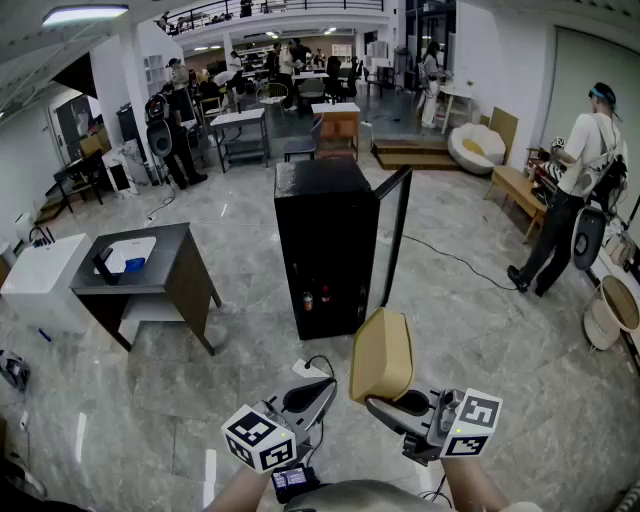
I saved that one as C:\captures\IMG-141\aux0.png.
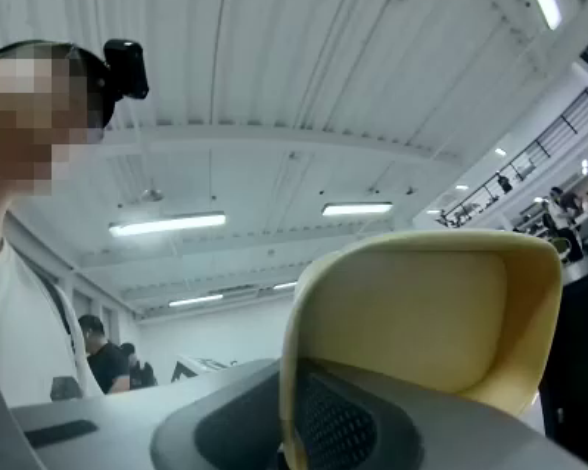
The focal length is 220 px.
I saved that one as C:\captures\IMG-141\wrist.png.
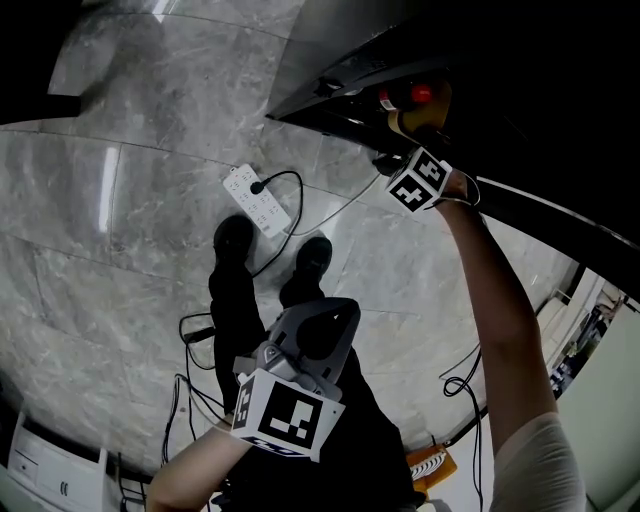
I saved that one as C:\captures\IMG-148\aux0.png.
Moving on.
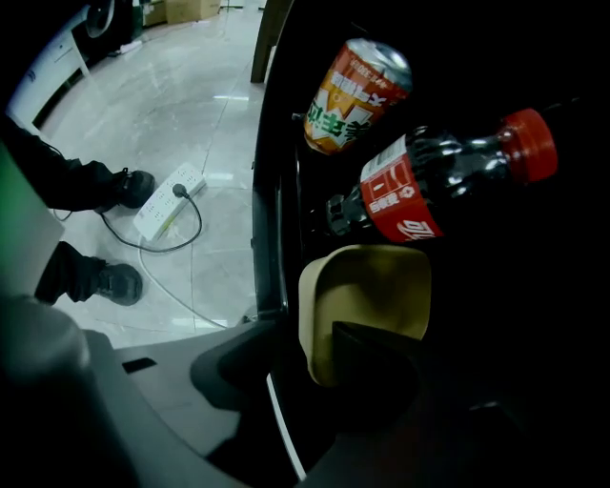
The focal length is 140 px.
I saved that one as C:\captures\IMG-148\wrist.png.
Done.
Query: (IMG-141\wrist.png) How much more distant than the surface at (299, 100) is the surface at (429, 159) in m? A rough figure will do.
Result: About 0.9 meters.
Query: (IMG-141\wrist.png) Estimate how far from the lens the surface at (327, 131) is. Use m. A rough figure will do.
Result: Depth: 2.0 meters.
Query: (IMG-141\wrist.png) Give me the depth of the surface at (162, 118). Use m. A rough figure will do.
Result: 1.4 meters.
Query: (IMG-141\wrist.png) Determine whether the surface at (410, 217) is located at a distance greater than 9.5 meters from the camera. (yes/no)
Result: no
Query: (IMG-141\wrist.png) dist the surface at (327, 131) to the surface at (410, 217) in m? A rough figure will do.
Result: It's about 2.9 meters.
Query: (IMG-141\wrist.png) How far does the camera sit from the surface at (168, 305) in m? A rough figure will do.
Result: It's 3.9 meters away.
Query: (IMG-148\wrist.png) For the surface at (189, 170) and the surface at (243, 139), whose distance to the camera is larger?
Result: The surface at (243, 139) is farther.
